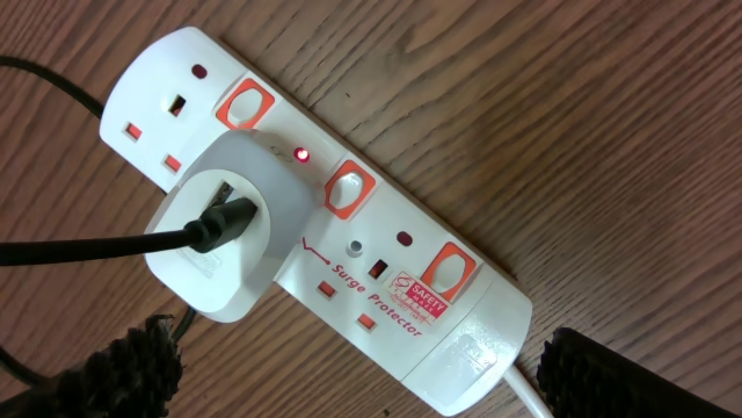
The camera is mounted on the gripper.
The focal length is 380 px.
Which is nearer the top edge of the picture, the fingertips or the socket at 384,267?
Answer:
The socket at 384,267
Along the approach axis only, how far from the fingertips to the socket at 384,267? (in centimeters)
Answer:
6.0 cm
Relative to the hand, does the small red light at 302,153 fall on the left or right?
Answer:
Left
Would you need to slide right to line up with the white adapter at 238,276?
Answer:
No
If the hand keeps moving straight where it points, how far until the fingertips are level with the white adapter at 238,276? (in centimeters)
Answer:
3.5 cm
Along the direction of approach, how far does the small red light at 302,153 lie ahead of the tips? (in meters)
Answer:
0.077 m
